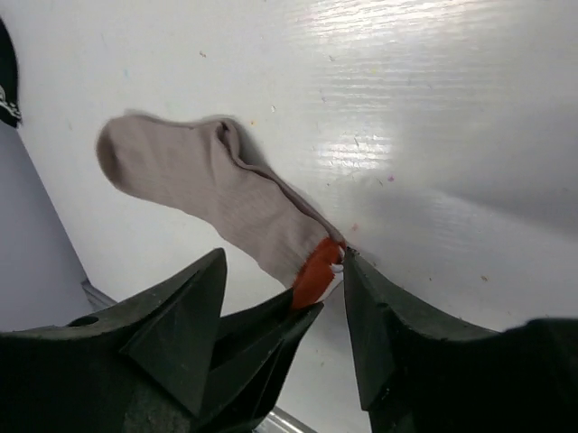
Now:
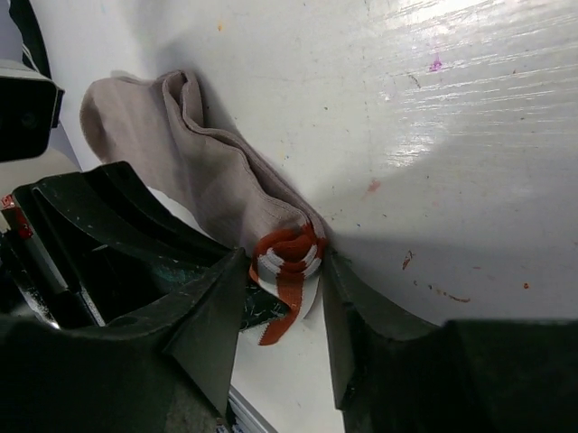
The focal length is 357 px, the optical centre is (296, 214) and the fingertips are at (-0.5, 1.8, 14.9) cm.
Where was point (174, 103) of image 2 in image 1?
[223, 146]
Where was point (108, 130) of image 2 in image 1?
[122, 158]
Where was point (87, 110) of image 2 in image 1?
[103, 142]
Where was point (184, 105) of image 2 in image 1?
[232, 148]
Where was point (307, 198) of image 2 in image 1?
[328, 220]
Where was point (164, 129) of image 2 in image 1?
[200, 163]
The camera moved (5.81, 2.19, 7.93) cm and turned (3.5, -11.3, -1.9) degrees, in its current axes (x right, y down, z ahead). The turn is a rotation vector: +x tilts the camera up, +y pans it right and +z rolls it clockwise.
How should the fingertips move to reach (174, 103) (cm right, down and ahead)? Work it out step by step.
Match in image 1: (223, 146)
Lens distortion: small
Without the rotation = (223, 146) rotated by (-3.5, 11.3, 1.9) degrees = (297, 168)
Parallax in x = 297 − 174 = 123 px
Pixels from centre = 297 − 296 = 1 px
Depth = (focal length × move right − pixels from centre × move ahead) ÷ parallax = (357 × 5.81 − 1 × 7.93) ÷ 123 = (2074.17 − 7.93) ÷ 123 = 2066.24 ÷ 123 = 16.8 cm
Right of the camera = (x − centre x) × depth ÷ focal length = (174 − 296) × 16.8 ÷ 357 = -5.7 cm
Down from the camera = (y − centre y) × depth ÷ focal length = (103 − 214) × 16.8 ÷ 357 = -5.2 cm
From the fingertips = (right, down, depth) − fingertips = (-5.7, -5.2, 16.8) − (-0.5, 1.8, 14.9) = (-5.2, -7.0, 1.9) cm
Is that point where the fingertips would close? no
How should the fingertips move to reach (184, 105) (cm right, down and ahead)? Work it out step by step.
Match in image 1: (232, 148)
Lens distortion: small
Without the rotation = (232, 148) rotated by (-3.5, 11.3, 1.9) degrees = (305, 170)
Parallax in x = 305 − 184 = 121 px
Pixels from centre = 305 − 296 = 9 px
Depth = (focal length × move right − pixels from centre × move ahead) ÷ parallax = (357 × 5.81 − 9 × 7.93) ÷ 121 = (2074.17 − 71.37) ÷ 121 = 2002.8 ÷ 121 = 16.6 cm
Right of the camera = (x − centre x) × depth ÷ focal length = (184 − 296) × 16.6 ÷ 357 = -5.2 cm
Down from the camera = (y − centre y) × depth ÷ focal length = (105 − 214) × 16.6 ÷ 357 = -5.1 cm
From the fingertips = (right, down, depth) − fingertips = (-5.2, -5.1, 16.6) − (-0.5, 1.8, 14.9) = (-4.7, -6.9, 1.7) cm
Is that point where the fingertips would close? no
